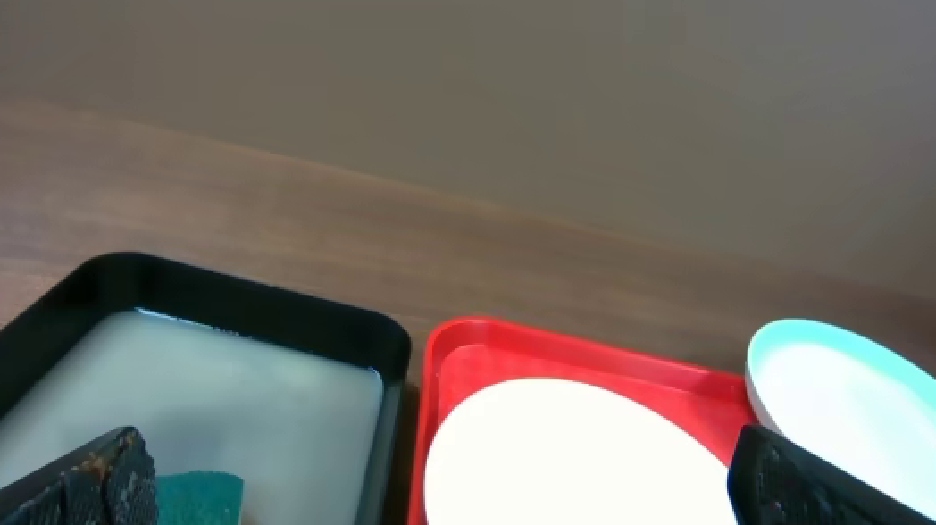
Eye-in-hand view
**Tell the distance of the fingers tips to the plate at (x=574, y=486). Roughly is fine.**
25 cm.

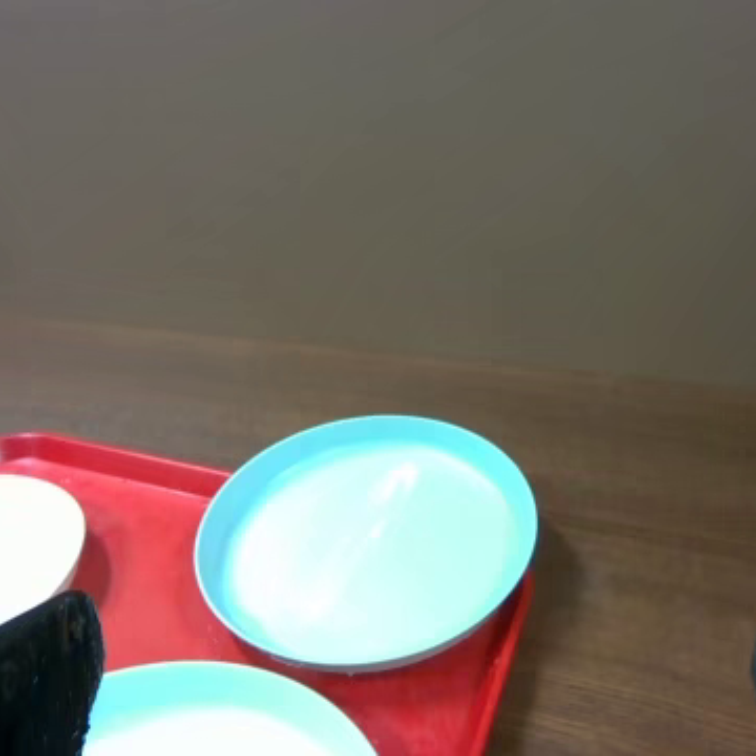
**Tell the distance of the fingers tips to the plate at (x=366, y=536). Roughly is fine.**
30 cm.

